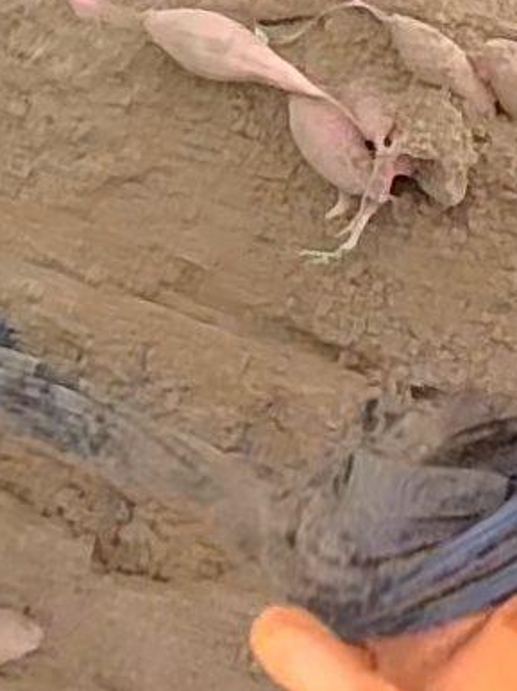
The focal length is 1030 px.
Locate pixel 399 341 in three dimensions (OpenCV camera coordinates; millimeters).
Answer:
(171, -8, 1247)

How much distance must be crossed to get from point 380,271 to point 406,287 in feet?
0.123

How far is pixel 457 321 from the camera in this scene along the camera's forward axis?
4.003 ft

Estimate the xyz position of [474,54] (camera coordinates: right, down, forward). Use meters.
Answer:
(0.243, -0.325, 1.108)

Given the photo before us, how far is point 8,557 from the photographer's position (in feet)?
3.983

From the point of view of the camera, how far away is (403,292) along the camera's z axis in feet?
4.042

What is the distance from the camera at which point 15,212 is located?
1361mm

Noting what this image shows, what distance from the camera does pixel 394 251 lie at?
122.8 cm

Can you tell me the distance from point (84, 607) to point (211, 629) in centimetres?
14.3

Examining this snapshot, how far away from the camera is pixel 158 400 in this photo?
123.9 centimetres

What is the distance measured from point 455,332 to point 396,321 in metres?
0.072

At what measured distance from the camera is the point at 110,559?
3.996ft

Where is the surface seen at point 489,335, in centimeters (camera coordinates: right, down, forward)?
(27.3, -1.4, 121.6)

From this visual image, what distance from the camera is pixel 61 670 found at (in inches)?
47.69

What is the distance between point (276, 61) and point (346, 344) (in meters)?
0.355

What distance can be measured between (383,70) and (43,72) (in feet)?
1.441

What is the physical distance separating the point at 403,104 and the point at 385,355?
31.5cm

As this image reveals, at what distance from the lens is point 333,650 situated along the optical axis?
1.377 ft
